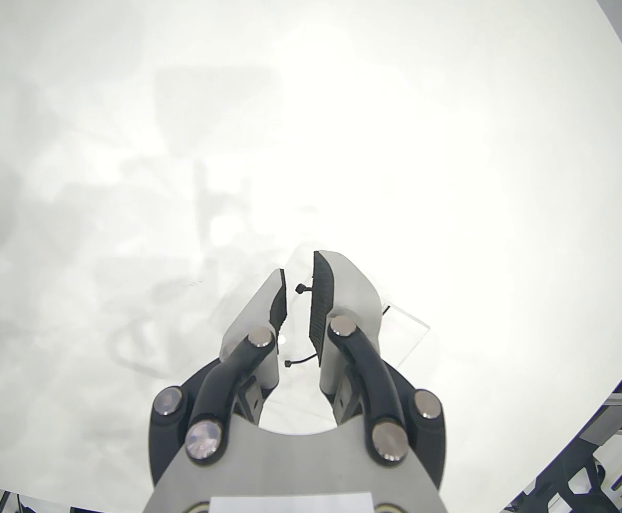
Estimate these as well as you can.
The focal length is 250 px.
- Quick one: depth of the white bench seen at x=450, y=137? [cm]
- Around 17 cm
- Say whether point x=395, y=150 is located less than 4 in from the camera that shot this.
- Nope
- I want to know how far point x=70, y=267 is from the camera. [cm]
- Around 14 cm
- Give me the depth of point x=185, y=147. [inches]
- Around 5 in
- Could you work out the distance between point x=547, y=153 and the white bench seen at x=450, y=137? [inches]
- Around 4 in
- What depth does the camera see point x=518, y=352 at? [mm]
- Around 255 mm
